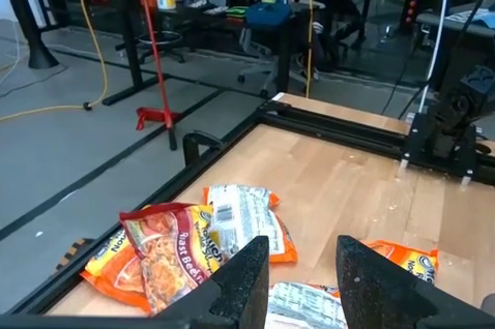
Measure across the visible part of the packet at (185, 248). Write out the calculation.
Real span: about 8.0 cm
Edges: (139, 263), (211, 240)
Span in pixels = sqrt((211 - 139)^2 + (263 - 240)^2) = 76 px
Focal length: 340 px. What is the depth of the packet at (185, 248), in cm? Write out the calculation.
Depth = focal length * real span / span in pixels = 340 * 8.0 / 76 = 35.8 cm
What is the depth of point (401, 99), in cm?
295.1
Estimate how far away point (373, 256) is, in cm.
8.8
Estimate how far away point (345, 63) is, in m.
3.550
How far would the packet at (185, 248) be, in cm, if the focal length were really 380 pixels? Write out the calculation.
Depth = focal length * real span / span in pixels = 380 * 8.0 / 76 = 40.0 cm
